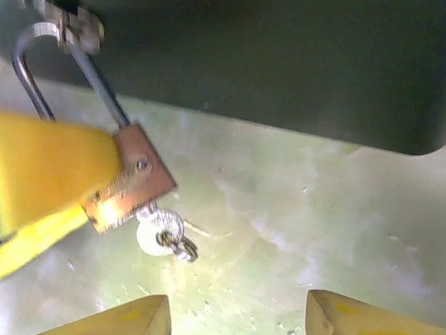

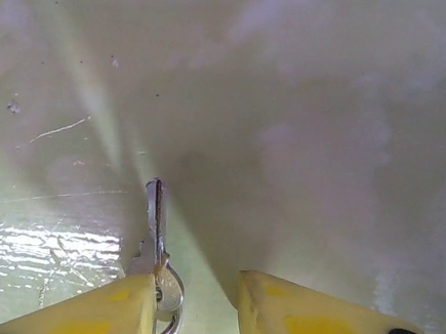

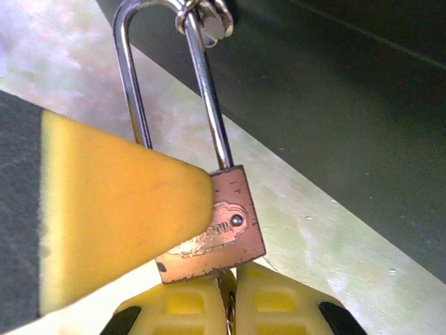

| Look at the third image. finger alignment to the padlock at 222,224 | Left: 0.003 m / up: 0.030 m. |
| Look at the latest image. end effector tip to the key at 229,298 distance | 0.017 m. |
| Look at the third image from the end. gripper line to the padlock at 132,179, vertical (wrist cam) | Up: 0.022 m. |
